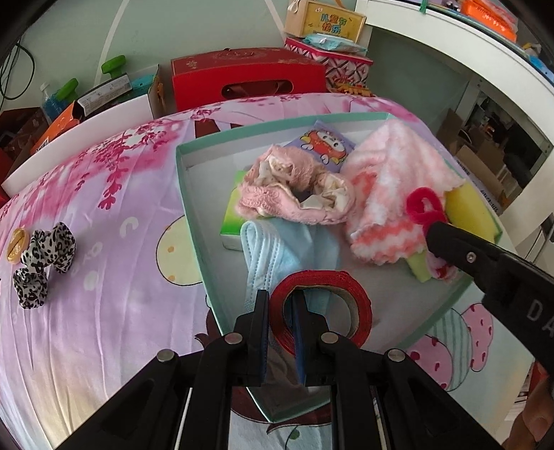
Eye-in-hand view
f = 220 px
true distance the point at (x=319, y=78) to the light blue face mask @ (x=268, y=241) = 46.5 cm
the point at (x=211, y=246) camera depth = 16.0 cm
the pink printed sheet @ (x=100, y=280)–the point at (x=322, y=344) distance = 17.5 cm
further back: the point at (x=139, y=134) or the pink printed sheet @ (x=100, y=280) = the point at (x=139, y=134)
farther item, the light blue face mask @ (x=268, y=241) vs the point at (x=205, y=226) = the point at (x=205, y=226)
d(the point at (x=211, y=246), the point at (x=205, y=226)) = 1.9 cm
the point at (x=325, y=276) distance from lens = 11.5 cm
